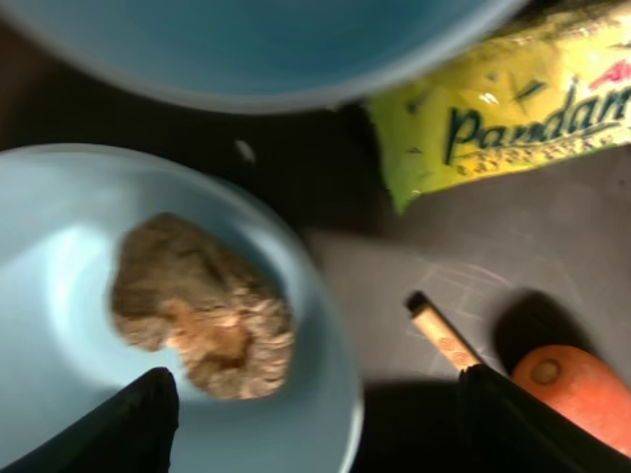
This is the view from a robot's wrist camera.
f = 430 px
What left-right shift would put the TCP in line with the orange carrot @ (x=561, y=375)?
A. left by 6.9 cm B. right by 6.9 cm
Answer: B
Would the bowl @ (x=21, y=392) remain out ahead of the end effector after it moves 5 cm forward?
A. Yes B. No
Answer: B
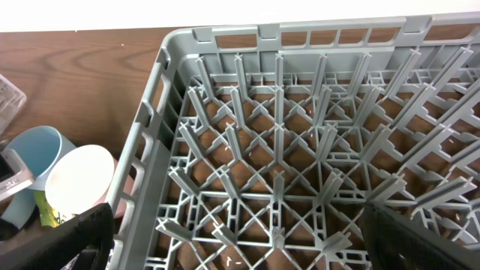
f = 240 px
What left-right shift would put the TCP in line with the pink cup?
A. left by 17.3 cm B. right by 17.3 cm
Answer: A
Would the grey rack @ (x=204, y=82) remain out ahead of the end effector after it moves 20 cm forward?
A. No B. Yes
Answer: B
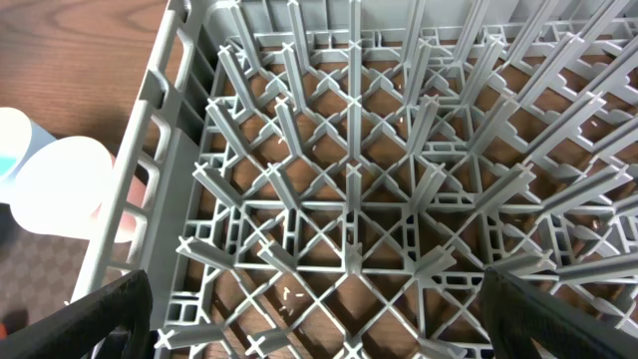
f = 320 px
What left-right shift would put the TCP in line with the light-blue cup?
A. right by 24.2 cm B. left by 24.2 cm
Answer: B
Would the light-blue cup remain out ahead of the end effector after it moves 10 cm forward?
A. No B. Yes
Answer: B
